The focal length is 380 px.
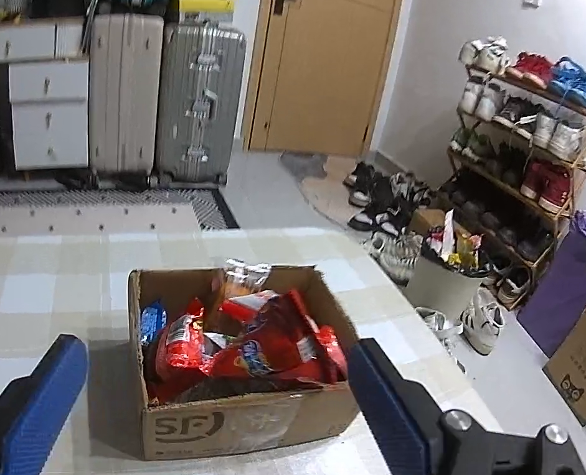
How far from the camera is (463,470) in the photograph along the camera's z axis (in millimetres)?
62

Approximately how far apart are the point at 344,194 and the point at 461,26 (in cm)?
129.0

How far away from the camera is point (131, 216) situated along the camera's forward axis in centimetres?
144.5

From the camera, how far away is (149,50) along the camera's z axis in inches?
52.06

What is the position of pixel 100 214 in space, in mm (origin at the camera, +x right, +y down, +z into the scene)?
(-758, -95, 1397)

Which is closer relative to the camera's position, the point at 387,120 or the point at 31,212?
the point at 31,212

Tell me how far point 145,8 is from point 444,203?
1.650m

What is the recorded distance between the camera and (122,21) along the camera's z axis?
1.216 metres

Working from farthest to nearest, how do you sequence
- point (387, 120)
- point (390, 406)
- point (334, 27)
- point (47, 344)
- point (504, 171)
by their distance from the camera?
1. point (387, 120)
2. point (334, 27)
3. point (504, 171)
4. point (47, 344)
5. point (390, 406)

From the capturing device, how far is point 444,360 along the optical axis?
1.605ft

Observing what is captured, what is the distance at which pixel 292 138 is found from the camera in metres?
2.473

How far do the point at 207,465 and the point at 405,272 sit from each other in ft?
4.141

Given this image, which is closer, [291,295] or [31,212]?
[291,295]

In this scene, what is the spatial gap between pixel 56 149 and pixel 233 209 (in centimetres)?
82.3

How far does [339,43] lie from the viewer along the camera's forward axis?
7.347ft

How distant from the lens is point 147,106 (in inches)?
56.81

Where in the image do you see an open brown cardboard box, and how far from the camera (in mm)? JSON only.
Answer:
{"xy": [246, 421], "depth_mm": 282}

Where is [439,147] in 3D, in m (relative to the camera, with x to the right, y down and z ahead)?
(0.922, -0.543, 2.217)
